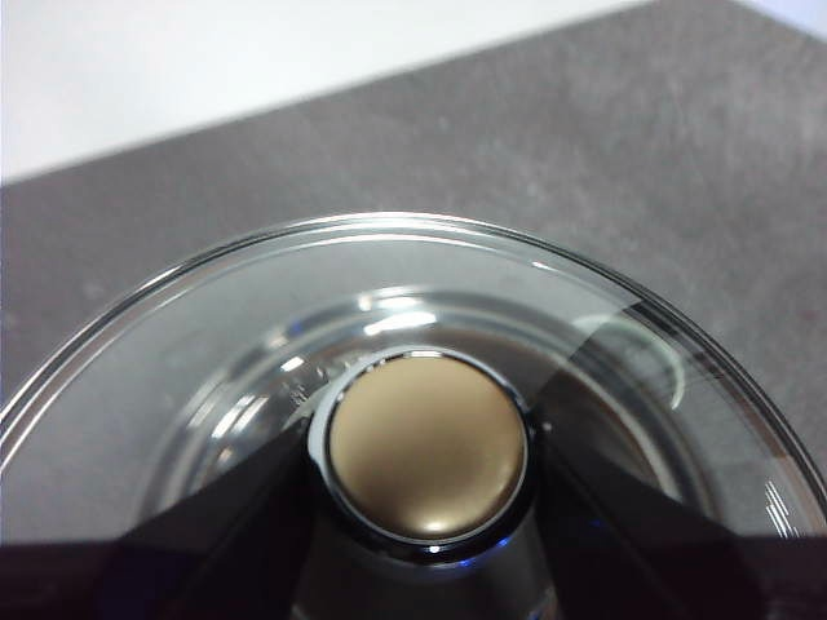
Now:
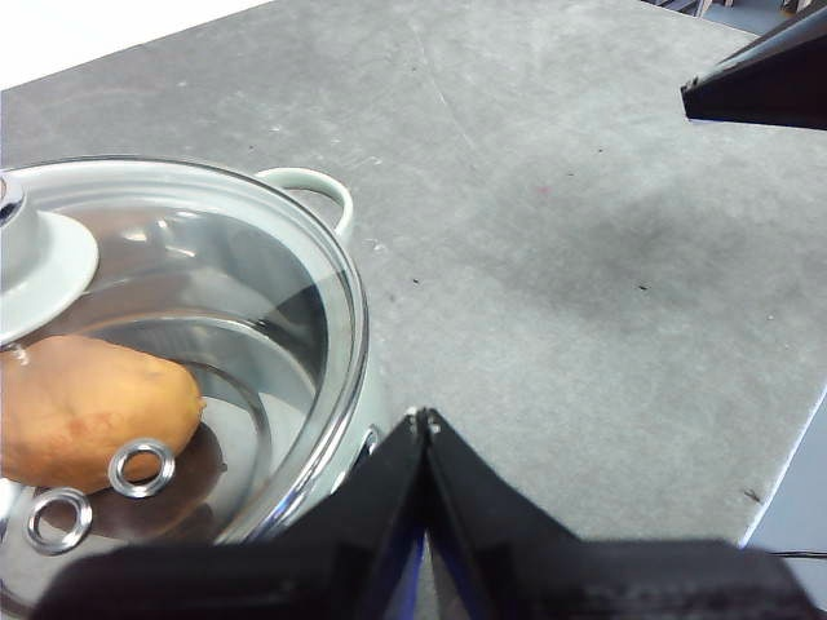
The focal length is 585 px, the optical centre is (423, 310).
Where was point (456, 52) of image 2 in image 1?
[718, 125]
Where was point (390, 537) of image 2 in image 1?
on the gripper
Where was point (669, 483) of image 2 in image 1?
out of view
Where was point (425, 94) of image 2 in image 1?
[684, 173]
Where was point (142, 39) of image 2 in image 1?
[407, 64]
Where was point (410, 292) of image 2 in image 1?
hidden
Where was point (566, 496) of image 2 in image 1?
out of view
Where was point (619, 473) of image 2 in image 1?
out of view
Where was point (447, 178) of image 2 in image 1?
[705, 281]
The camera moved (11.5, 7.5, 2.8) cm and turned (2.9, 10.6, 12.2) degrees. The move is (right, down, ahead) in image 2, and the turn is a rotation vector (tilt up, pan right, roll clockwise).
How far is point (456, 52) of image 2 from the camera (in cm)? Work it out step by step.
In image 1: (718, 125)
Lens distortion: small
With the camera's turn undone = (718, 125) rotated by (-2.9, -10.6, -12.2) degrees = (552, 125)
Disparity in x = 552 - 456 = 96 px
Pixels from centre = 552 - 423 = 129 px
Depth = (focal length · move right - pixels from centre · move ahead) / disparity = (585 · 11.5 - 129 · 2.8) / 96 = (6727.5 - 361.2) / 96 = 6366.3 / 96 = 66.3 cm
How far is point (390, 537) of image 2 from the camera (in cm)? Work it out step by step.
In image 1: it moves with the camera, so can't triangulate
Estimated depth ≈ 8.5 cm
